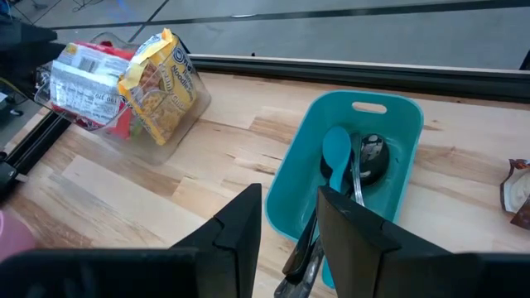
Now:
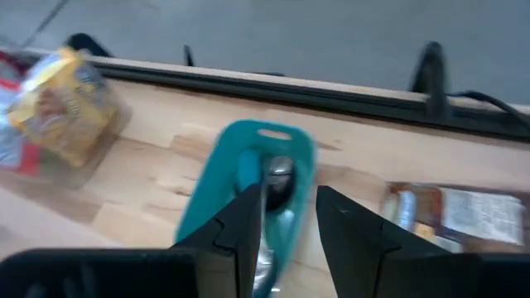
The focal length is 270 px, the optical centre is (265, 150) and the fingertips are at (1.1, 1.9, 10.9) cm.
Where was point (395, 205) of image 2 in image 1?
[523, 185]
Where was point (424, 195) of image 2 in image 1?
out of view
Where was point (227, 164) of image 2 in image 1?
[312, 142]
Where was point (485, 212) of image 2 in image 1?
out of view
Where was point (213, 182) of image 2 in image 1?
[297, 160]
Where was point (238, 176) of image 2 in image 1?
[324, 155]
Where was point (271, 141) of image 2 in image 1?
[364, 117]
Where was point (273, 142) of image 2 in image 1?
[367, 118]
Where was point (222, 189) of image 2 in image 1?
[306, 167]
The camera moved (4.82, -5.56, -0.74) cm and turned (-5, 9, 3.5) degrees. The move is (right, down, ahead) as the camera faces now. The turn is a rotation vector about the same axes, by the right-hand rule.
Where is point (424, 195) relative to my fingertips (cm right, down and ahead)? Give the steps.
Same point in image 1: out of view, so can't triangulate
Depth by eye ≈ 24.3 cm
Right of the camera = (x − centre x) × depth ÷ focal length = (424 − 265) × 24.3 ÷ 270 = 14.3 cm
Down from the camera = (y − centre y) × depth ÷ focal length = (195 − 150) × 24.3 ÷ 270 = 4.0 cm
From the fingertips = (right, down, depth) − fingertips = (14.3, 4.0, 24.3) − (1.1, 1.9, 10.9) = (13.2, 2.1, 13.4) cm
Would the fingertips close on that exact spot? no
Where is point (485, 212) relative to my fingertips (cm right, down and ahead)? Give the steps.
Same point in image 1: out of view, so can't triangulate
Depth by eye ≈ 24.0 cm
Right of the camera ≈ 19.8 cm
Down from the camera ≈ 5.5 cm
From the fingertips = (right, down, depth) − fingertips = (19.8, 5.5, 24.0) − (1.1, 1.9, 10.9) = (18.7, 3.6, 13.1) cm
Would the fingertips close on that exact spot? no
